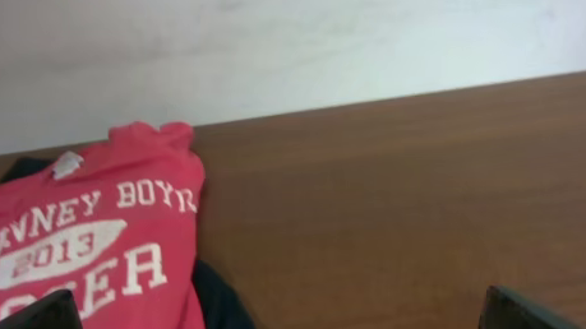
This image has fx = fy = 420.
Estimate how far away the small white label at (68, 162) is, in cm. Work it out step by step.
True span: about 4.1 cm
Edges: (54, 177), (77, 154)
Apparent span = sqrt((77 - 54)^2 + (177 - 154)^2) = 33 px
Distance = focal length * true span / apparent span = 420 * 4.1 / 33 = 52.2 cm
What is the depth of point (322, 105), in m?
0.651
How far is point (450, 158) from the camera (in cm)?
49.3
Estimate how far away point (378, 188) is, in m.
0.463
